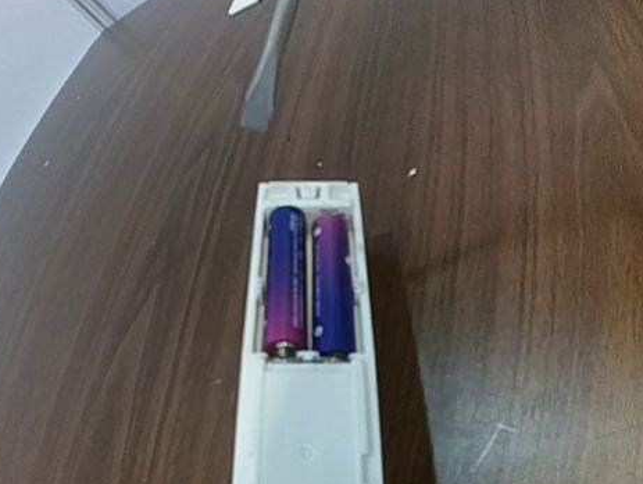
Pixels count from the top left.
farthest of the spot at pixel x=324, y=374 and the spot at pixel x=386, y=110 - the spot at pixel x=386, y=110
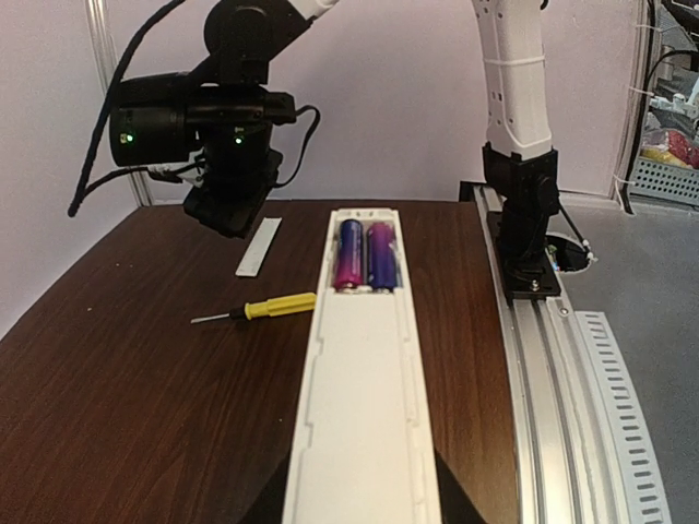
farthest of the spot at pixel x=425, y=159 and the spot at pixel x=498, y=189 - the spot at pixel x=425, y=159
